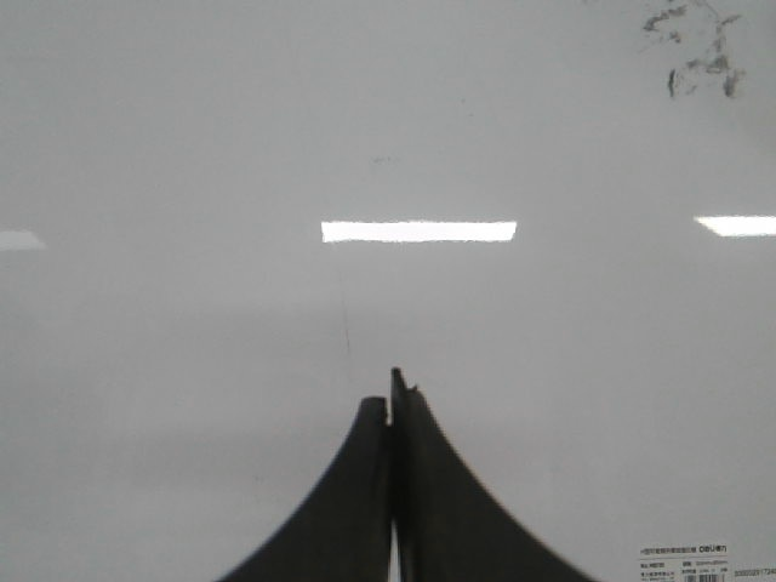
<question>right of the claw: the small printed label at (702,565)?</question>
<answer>Yes</answer>
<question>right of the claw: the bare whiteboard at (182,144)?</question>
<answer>No</answer>
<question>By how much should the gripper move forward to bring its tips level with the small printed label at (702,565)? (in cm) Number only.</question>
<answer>17.2</answer>
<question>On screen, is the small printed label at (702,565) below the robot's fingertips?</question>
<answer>Yes</answer>
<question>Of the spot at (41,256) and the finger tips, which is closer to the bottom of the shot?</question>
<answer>The finger tips</answer>
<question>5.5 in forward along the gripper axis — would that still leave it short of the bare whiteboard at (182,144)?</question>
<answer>Yes</answer>
